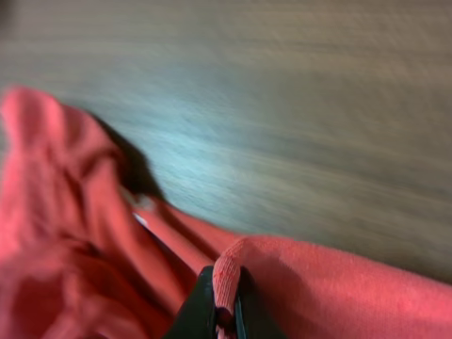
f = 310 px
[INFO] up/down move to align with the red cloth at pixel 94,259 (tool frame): down: 4.9 centimeters
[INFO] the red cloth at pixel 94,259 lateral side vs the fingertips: left
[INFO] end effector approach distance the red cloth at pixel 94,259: 6.5 centimeters
